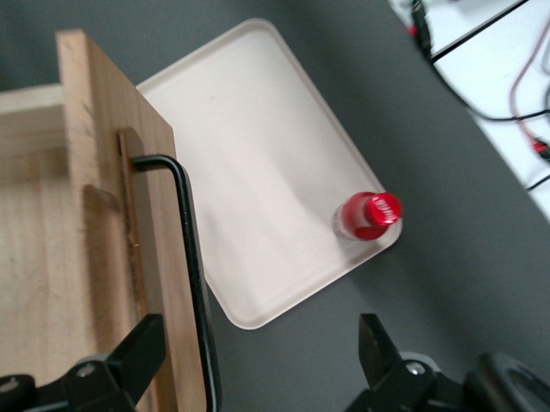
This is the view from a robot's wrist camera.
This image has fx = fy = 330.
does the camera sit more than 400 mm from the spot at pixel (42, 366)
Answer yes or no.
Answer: No.
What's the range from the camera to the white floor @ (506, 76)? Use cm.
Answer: Roughly 46.7 cm.
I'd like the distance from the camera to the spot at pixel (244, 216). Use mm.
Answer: The spot at pixel (244, 216) sits about 467 mm away.
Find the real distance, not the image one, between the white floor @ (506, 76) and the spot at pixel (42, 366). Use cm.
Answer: It's about 62.8 cm.
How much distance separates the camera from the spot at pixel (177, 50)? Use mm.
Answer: The camera is 491 mm from the spot at pixel (177, 50).
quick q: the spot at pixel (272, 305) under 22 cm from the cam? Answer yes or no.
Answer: No.
